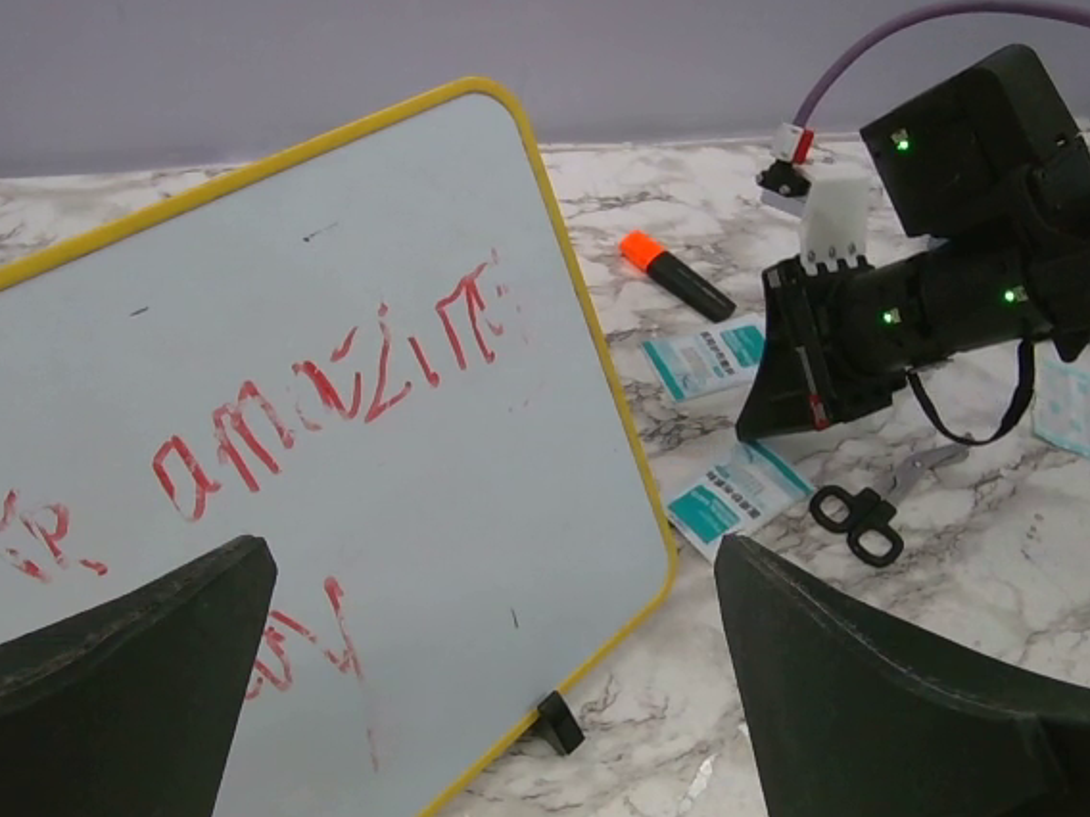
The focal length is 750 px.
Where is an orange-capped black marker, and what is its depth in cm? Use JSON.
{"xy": [647, 256], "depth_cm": 59.8}
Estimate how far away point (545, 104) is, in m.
0.676
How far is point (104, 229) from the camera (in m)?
0.237
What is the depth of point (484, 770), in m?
0.381
